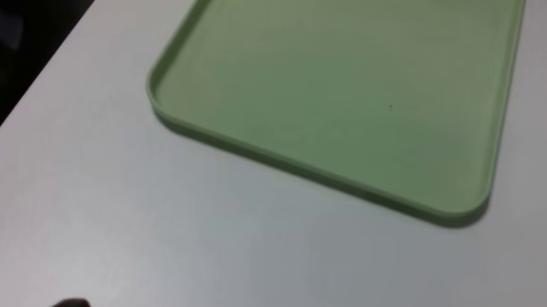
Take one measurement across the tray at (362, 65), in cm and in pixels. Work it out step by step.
Physical span ≈ 26.4 cm
Opposite edges: (174, 36), (507, 97)
Span in the image = sqrt((507 - 174)^2 + (97 - 36)^2) = 339 px
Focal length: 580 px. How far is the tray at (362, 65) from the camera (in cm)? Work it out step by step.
Depth = focal length * physical span / span in the image = 580 * 26.4 / 339 = 45.2 cm
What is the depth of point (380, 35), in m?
0.48
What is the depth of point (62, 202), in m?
0.38
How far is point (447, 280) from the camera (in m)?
0.38
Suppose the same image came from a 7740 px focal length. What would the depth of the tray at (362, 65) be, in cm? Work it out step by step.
Depth = focal length * physical span / span in the image = 7740 * 26.4 / 339 = 602.8 cm
